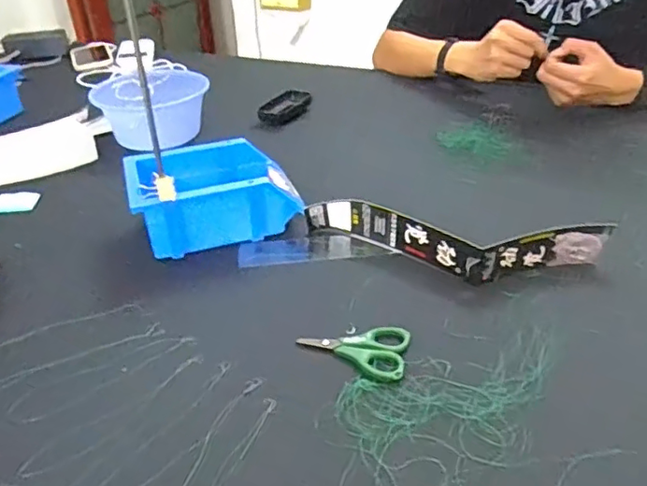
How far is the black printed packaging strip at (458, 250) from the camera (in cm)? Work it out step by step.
Edges: (310, 230), (597, 257)
True span ≈ 30.2 cm
Span in pixels = √((597 - 310)² + (257 - 230)²) = 288 px
Focal length ≈ 580 px
Distance from the camera = focal length × true span / span in pixels = 580 × 30.2 / 288 = 60.8 cm
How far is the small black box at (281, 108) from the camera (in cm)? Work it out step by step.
Edges: (260, 122), (310, 93)
True span ≈ 9.7 cm
Span in pixels = √((310 - 260)² + (122 - 93)²) = 58 px
Distance from the camera = focal length × true span / span in pixels = 580 × 9.7 / 58 = 97.0 cm
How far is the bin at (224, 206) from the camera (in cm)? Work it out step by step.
Edges: (130, 211), (293, 185)
True span ≈ 19.0 cm
Span in pixels = √((293 - 130)² + (211 - 185)²) = 165 px
Distance from the camera = focal length × true span / span in pixels = 580 × 19.0 / 165 = 66.8 cm
